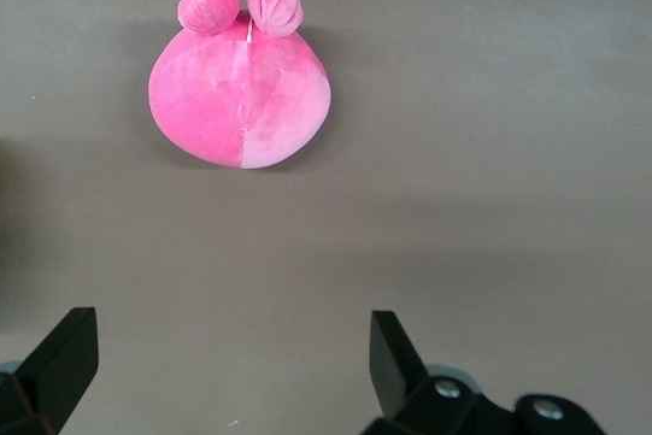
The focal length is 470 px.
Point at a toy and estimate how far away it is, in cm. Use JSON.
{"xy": [238, 84], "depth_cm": 42.8}
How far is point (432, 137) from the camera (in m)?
0.580
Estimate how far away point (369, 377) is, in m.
0.622
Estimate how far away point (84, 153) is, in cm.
56.9
